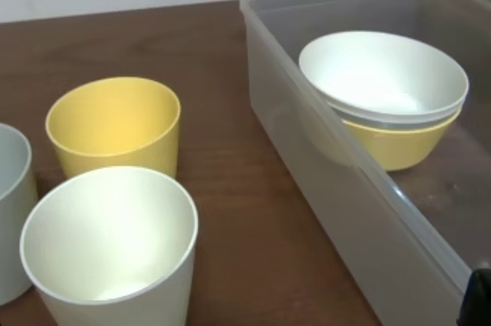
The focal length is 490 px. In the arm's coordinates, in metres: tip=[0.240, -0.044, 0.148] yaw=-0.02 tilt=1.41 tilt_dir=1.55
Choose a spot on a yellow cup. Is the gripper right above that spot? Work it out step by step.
Yellow cup: at (115, 116)
Where the gripper would land: below the picture
Error right in the picture ≈ -0.065 m
Error up in the picture ≈ 0.202 m
Picture right, in the arm's axes = (cos(yaw), sin(yaw)) = (cos(-0.02), sin(-0.02)) = (1.000, -0.020)
Picture up, in the arm's axes = (-sin(yaw), cos(yaw)) = (0.020, 1.000)
Move = error right × picture right + error up × picture up = -0.065 × (1.000, -0.020) + 0.202 × (0.020, 1.000) = (-0.061, 0.203) m
Goal = tip + move = (0.240, -0.044) + (-0.061, 0.203) = (0.179, 0.159) m
Distance to move = √((-0.061)² + 0.203²) = 0.212 m
Lined up (within 0.02 m)? 0.212 ≥ 0.02, so no
